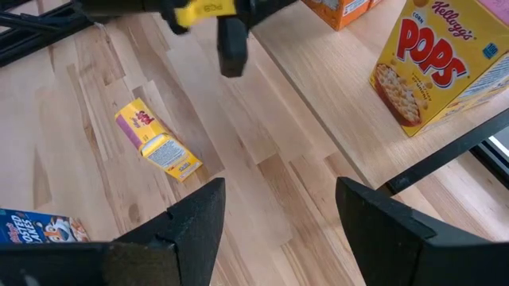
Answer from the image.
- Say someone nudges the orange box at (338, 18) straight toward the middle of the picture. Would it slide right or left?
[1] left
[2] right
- 1
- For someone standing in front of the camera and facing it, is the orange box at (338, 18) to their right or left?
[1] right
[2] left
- 2
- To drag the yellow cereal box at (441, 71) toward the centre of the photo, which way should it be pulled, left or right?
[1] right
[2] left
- 2
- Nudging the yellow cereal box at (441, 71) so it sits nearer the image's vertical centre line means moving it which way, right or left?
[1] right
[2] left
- 2
